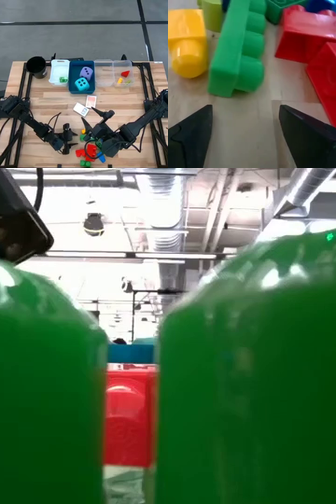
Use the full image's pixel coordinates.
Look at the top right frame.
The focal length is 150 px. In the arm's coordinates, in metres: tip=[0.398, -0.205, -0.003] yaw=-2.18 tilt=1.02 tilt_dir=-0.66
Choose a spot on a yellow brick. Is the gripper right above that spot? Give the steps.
Yellow brick: pixel (185, 42)
Spot straight below the gripper: (248, 114)
Offset right in the picture ≈ -0.049 m
Offset up in the picture ≈ 0.040 m
Picture right, in the arm's axes = (cos(yaw), sin(yaw)) = (cos(-2.18), sin(-2.18)) = (-0.572, -0.820)
Picture up, in the arm's axes = (-sin(yaw), cos(yaw)) = (0.820, -0.572)
Move = offset right × picture right + offset up × picture up = -0.049 × (-0.572, -0.820) + 0.040 × (0.820, -0.572) = (0.061, 0.017) m
New position = tip + move = (0.398, -0.205) + (0.061, 0.017) = (0.459, -0.188) m
Distance to move = √(0.061² + 0.017²) = 0.063 m
Lined up (within 0.02 m)? 0.063 ≥ 0.02, so no
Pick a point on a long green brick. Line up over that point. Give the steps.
Long green brick: pixel (236, 52)
Spot straight below the gripper: (248, 114)
Offset right in the picture ≈ -0.012 m
Offset up in the picture ≈ 0.027 m
Picture right, in the arm's axes = (cos(yaw), sin(yaw)) = (cos(-2.18), sin(-2.18)) = (-0.572, -0.820)
Picture up, in the arm's axes = (-sin(yaw), cos(yaw)) = (0.820, -0.572)
Move = offset right × picture right + offset up × picture up = -0.012 × (-0.572, -0.820) + 0.027 × (0.820, -0.572) = (0.029, -0.006) m
New position = tip + move = (0.398, -0.205) + (0.029, -0.006) = (0.427, -0.211) m
Distance to move = √(0.029² + (-0.006)²) = 0.030 m
Already lined up (within 0.02 m)? 0.030 ≥ 0.02, so no
